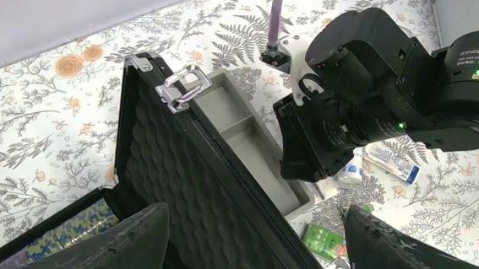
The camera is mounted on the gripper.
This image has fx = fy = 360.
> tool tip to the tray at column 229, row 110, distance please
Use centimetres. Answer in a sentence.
From the fingertips, the distance to the tray at column 229, row 110 comes to 40.0 centimetres.
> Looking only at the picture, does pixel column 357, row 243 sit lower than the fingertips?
Yes.
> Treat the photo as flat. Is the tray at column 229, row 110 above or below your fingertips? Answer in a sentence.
The tray at column 229, row 110 appears above the fingertips in the photo.
